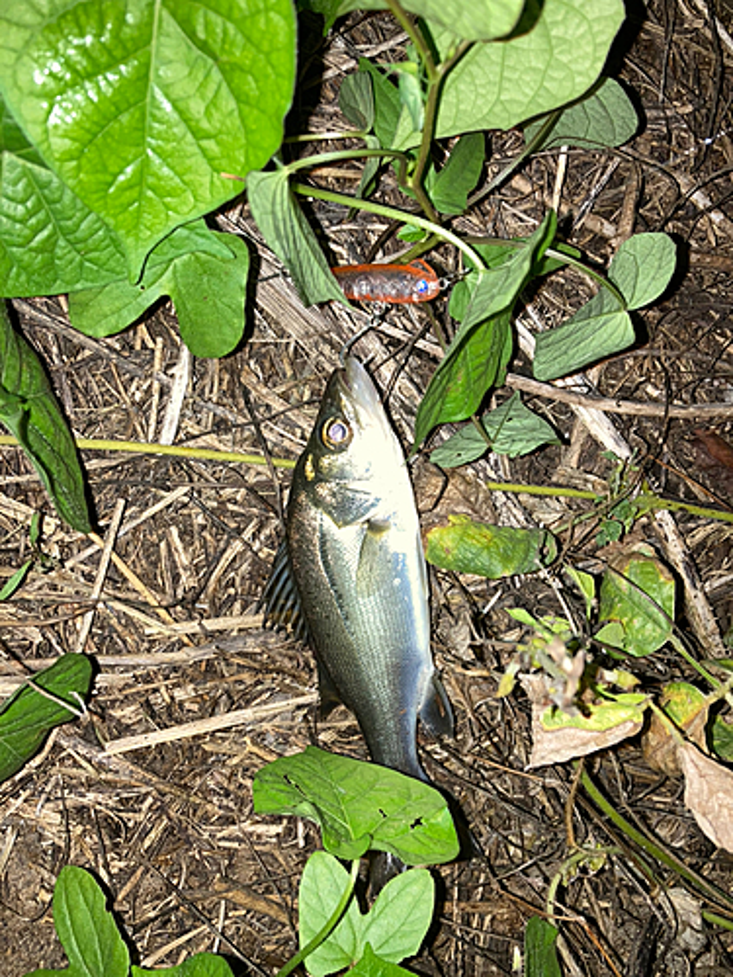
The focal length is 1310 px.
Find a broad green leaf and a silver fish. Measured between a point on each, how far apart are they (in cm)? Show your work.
Broad green leaf: at (481, 337), depth ≈ 46.8 cm
Silver fish: at (362, 573), depth ≈ 51.2 cm
Difference in the image plane ≈ 9.7 cm
Depth difference = 51.2 − 46.8 = 4.4 cm
Distance = √(difference in the image plane² + depth difference²) = √(9.7² + 4.4²) = 10.7 cm
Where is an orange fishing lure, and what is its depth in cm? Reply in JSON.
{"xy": [388, 282], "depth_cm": 51.1}
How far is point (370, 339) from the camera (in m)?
0.541
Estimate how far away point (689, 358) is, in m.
0.563
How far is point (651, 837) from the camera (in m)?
0.554
